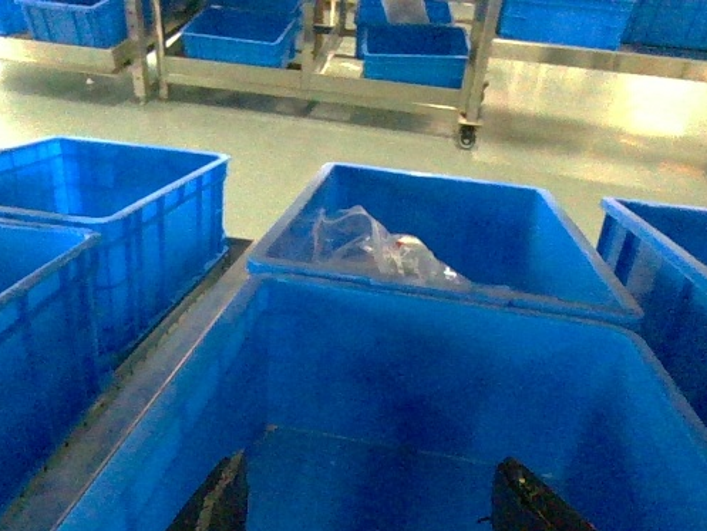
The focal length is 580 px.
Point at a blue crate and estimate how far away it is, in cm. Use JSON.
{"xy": [508, 238], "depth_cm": 90.4}
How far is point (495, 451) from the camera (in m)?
0.533
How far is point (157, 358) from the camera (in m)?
0.677
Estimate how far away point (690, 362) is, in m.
0.582
